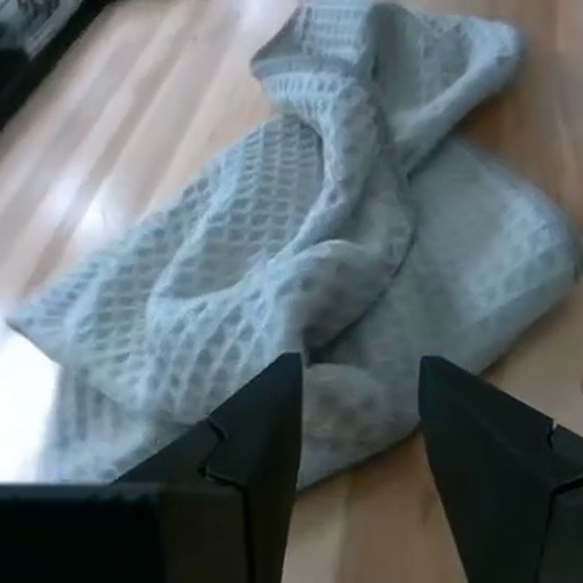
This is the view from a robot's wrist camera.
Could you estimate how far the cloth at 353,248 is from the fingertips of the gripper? The cloth at 353,248 is located 0.085 meters from the end effector's fingertips.
